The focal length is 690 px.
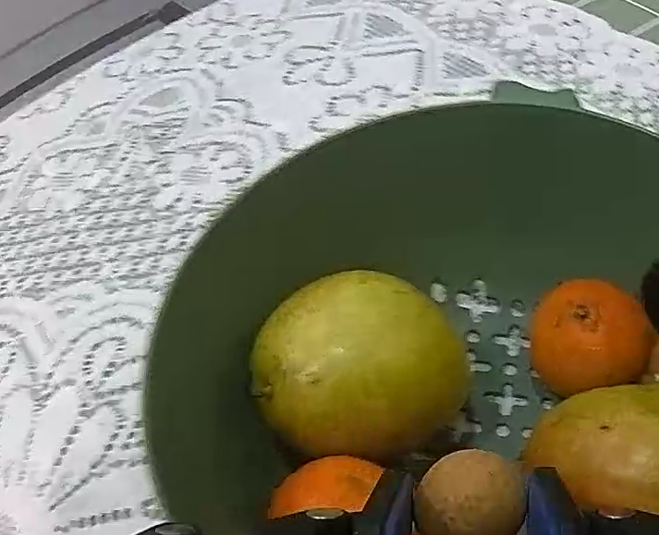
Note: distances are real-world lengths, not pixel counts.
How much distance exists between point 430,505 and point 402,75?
0.996 ft

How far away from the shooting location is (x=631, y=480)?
0.542 ft

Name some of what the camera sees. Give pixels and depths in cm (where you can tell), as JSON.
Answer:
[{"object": "lace tablecloth", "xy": [59, 222]}, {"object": "orange", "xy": [590, 337], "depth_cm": 21.9}, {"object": "green colander bowl", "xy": [382, 186], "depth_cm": 24.6}, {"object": "large yellow-green fruit", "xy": [358, 364], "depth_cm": 20.1}, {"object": "small brown fruit", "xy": [470, 501], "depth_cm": 14.0}]

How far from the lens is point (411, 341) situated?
0.207 m

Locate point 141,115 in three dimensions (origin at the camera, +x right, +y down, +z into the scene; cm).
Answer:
(-11.9, -9.4, 41.4)

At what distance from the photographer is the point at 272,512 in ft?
0.633

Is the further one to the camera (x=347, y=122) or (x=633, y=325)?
(x=347, y=122)

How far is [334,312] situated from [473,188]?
0.262 feet

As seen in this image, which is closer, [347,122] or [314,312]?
[314,312]

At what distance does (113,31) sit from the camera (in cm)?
143.4

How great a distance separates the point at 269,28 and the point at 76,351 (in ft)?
0.880

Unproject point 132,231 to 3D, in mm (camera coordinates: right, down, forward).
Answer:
(-102, -19, 346)

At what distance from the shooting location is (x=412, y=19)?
17.29 inches

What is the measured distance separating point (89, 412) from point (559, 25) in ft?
1.186

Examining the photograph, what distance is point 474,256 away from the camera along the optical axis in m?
0.270

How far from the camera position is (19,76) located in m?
1.397

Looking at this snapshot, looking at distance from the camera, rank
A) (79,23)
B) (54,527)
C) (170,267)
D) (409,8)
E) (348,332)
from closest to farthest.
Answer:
(348,332), (54,527), (170,267), (409,8), (79,23)

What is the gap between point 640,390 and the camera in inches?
7.26
